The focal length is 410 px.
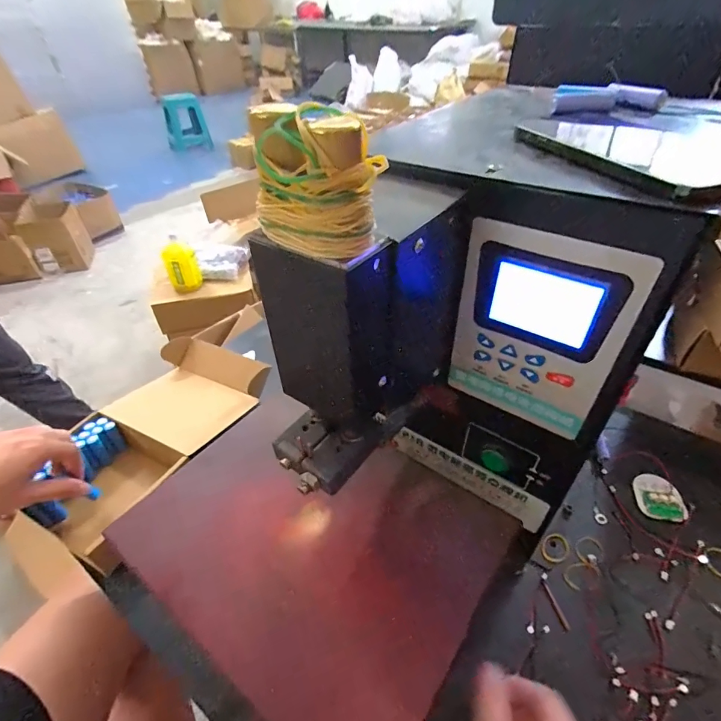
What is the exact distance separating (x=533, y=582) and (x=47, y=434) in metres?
0.528

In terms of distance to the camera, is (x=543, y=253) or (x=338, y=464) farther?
(x=338, y=464)

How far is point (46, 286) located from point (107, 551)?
7.718ft

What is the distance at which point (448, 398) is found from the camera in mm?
372

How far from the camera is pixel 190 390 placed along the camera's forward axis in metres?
0.611

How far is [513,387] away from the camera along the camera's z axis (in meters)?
0.320

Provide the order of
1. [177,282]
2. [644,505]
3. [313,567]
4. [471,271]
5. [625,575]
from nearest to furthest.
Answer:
1. [471,271]
2. [313,567]
3. [625,575]
4. [644,505]
5. [177,282]

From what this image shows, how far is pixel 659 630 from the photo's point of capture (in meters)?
0.384

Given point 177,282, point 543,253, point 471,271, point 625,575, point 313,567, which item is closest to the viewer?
point 543,253

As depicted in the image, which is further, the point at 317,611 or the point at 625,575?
the point at 625,575

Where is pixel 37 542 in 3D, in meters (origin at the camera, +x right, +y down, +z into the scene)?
(-0.942, 0.531, 1.196)

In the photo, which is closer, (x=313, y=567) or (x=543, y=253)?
(x=543, y=253)

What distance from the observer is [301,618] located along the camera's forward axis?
0.291 m

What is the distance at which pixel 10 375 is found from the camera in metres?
1.113

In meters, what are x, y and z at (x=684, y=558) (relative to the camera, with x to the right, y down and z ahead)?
(0.341, 0.208, 0.431)

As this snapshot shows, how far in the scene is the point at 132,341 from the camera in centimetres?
198.0

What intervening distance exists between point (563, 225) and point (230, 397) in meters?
0.500

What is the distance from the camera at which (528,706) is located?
0.281m

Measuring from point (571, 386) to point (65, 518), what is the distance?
55.1cm

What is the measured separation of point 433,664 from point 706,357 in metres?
0.527

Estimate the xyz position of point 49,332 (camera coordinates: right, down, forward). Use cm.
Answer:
(-144.4, -13.1, 191.2)

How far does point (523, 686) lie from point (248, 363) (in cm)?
49.1

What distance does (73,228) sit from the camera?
2.224 m
